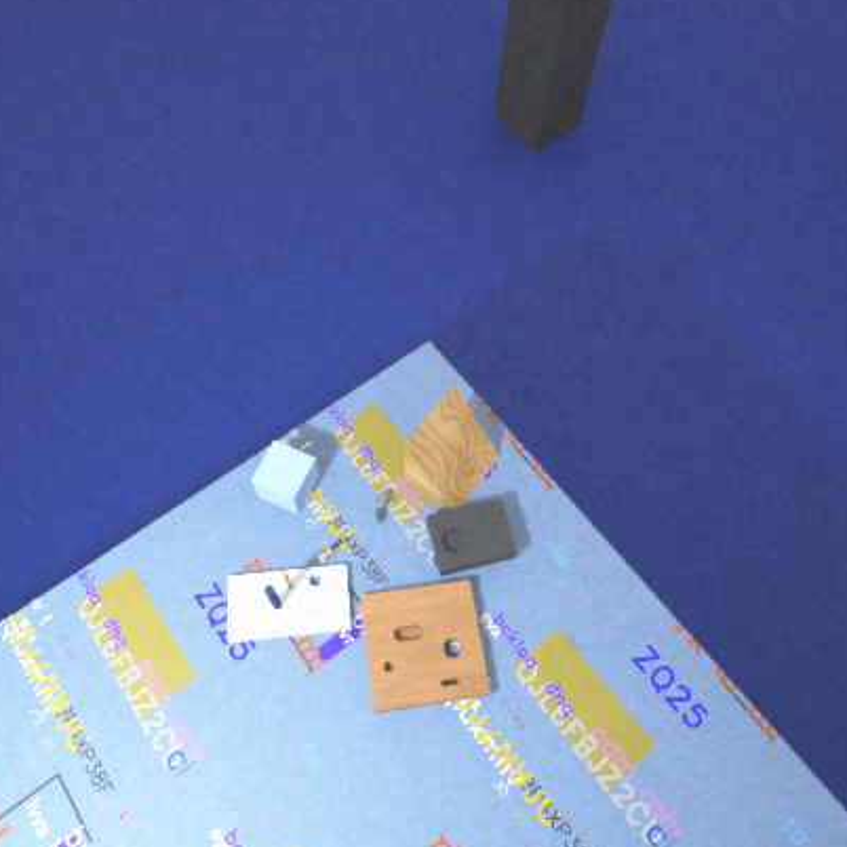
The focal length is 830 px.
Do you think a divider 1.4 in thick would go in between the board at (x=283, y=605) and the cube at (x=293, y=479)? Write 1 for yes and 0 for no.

1

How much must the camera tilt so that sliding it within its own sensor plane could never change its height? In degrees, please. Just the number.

25

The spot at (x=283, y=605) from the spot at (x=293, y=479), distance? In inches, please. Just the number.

5.1

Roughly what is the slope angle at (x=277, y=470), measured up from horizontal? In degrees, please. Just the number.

0

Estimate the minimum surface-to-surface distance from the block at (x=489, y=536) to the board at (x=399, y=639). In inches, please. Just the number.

0.4

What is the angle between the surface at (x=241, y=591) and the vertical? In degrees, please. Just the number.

90

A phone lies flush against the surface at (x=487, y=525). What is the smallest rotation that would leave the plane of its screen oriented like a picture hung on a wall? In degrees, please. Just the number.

90

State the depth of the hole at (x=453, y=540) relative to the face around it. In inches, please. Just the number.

0.3

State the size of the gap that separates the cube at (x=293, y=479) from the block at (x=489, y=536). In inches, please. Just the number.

5.2

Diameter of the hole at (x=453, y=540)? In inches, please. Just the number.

1.0

